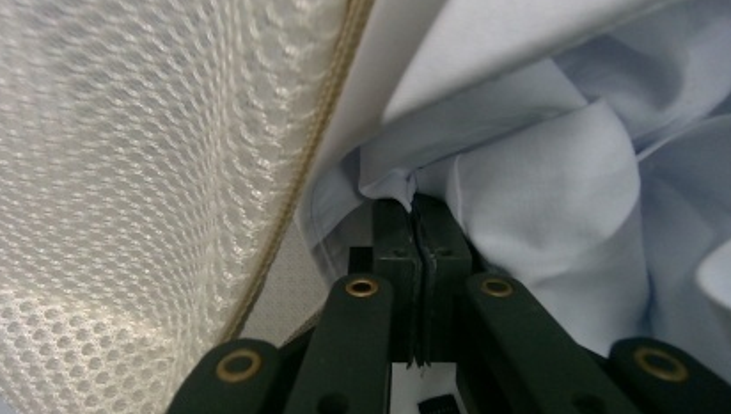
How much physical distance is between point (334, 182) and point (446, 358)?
0.049 meters

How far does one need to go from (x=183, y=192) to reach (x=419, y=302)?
90mm

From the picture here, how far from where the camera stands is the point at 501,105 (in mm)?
92

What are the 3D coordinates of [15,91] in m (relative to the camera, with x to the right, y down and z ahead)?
(-0.108, -0.036, 0.118)

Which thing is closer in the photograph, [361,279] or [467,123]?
[361,279]

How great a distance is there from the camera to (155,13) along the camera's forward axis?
0.102 metres

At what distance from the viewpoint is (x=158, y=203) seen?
13.2 centimetres

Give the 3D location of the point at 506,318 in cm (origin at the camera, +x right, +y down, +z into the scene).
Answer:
(2.3, 1.8, 6.1)

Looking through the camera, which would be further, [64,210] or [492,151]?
[64,210]

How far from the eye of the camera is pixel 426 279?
77mm

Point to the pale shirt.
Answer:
[542, 196]

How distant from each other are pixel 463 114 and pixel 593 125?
0.031 metres

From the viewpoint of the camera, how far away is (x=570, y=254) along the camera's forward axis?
3.66 inches

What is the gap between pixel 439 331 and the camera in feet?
0.254

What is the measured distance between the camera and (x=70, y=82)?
116 mm

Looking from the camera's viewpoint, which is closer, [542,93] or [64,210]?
[542,93]

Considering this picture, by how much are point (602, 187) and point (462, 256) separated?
0.143ft

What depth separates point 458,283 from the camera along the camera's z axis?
76 millimetres
